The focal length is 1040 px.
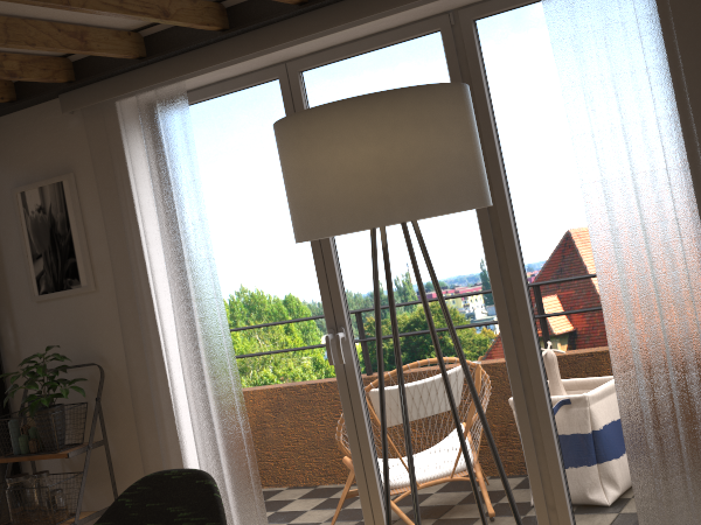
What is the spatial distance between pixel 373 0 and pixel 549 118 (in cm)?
82

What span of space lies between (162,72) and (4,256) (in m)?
1.42

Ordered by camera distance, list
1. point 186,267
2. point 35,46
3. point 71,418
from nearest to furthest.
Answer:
point 35,46
point 186,267
point 71,418

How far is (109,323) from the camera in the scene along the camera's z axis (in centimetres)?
489

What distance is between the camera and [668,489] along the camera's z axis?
3.62m

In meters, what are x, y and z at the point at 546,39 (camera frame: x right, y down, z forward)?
(0.75, -0.86, 3.99)

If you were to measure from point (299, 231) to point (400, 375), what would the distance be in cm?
39

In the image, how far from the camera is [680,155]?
139 inches

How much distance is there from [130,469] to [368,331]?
139cm

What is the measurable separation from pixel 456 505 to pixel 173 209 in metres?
1.77

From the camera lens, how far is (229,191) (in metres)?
4.77

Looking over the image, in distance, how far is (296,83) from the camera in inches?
178

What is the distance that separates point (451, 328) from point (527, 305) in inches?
73.0

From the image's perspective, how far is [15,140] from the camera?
5.06 m

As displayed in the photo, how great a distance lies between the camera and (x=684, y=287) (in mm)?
3621

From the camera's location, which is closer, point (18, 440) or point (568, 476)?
point (568, 476)

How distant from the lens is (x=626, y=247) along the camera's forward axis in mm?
3622

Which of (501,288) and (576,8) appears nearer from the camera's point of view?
(576,8)

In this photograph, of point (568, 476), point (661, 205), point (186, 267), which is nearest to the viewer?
point (661, 205)

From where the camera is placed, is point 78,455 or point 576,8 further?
point 78,455

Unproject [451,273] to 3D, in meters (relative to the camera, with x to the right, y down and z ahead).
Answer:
(0.41, 0.04, 4.28)

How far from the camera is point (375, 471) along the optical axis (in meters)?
4.55

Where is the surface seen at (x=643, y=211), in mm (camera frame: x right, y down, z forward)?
(1001, -176, 3584)
